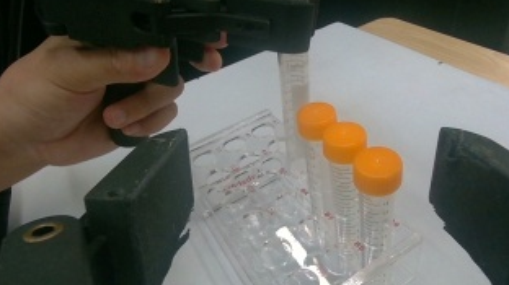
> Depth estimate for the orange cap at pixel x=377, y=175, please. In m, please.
About 0.146 metres
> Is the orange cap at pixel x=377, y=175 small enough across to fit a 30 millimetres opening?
Yes
